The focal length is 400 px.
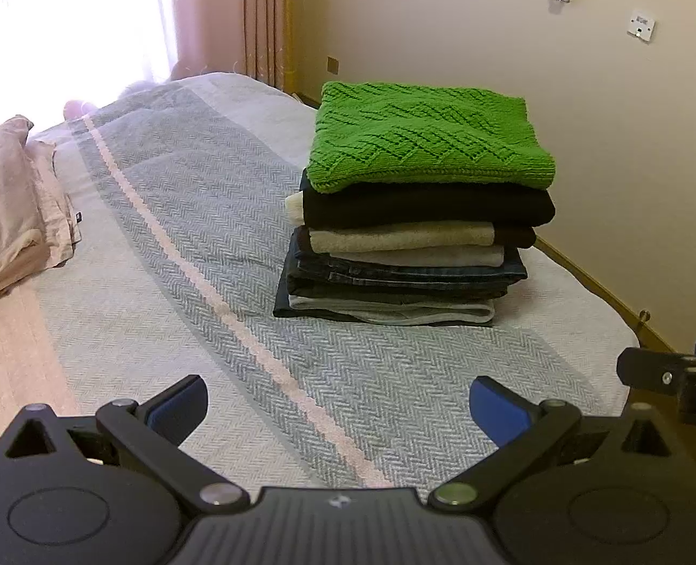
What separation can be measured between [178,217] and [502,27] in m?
1.260

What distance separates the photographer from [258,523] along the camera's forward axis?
54 millimetres

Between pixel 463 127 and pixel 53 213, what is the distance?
718 mm

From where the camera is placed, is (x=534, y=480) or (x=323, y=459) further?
(x=323, y=459)

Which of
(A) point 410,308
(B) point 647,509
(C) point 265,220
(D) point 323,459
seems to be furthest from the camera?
(C) point 265,220

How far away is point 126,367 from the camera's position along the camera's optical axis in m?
0.472

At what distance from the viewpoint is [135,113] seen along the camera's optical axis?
3.016 feet

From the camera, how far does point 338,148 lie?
41.3 centimetres

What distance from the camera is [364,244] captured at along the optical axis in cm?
45.6

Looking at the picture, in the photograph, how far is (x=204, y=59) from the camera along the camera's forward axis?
5.618 feet

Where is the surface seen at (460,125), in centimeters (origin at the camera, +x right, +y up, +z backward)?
(12.9, 18.3, -42.9)

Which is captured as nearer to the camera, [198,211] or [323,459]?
[323,459]

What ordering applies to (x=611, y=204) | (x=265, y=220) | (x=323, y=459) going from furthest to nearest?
1. (x=611, y=204)
2. (x=265, y=220)
3. (x=323, y=459)

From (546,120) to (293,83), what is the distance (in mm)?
1404

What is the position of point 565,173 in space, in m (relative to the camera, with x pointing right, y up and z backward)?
(0.791, 0.403, -1.278)

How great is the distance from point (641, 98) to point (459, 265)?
1.047 metres

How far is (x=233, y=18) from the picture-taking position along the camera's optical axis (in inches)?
65.97

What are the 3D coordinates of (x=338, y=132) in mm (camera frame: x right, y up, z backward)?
(-11, 174, -444)

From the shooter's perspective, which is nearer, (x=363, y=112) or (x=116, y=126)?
(x=363, y=112)

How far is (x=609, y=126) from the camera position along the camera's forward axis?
3.449ft

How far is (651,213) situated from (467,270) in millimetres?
1078

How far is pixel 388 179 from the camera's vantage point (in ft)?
1.354

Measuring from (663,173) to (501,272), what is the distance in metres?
1.018
